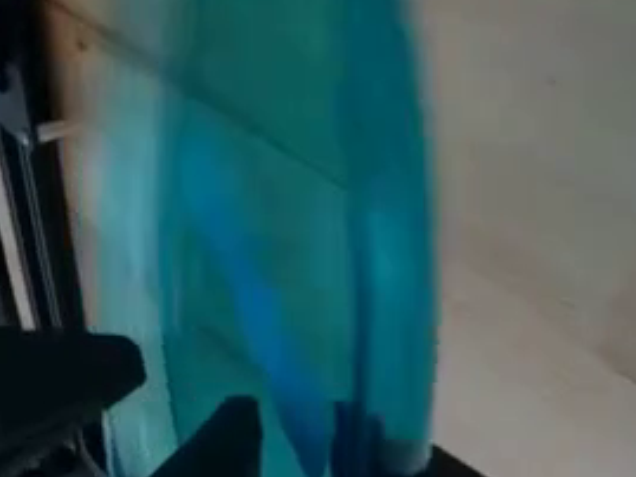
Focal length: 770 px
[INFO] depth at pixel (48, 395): 0.187 metres
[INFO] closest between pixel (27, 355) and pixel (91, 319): Pixel (27, 355)
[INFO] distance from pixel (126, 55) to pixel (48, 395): 0.223 metres
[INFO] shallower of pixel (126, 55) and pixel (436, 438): Pixel (436, 438)
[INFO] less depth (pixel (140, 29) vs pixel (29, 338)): Pixel (29, 338)
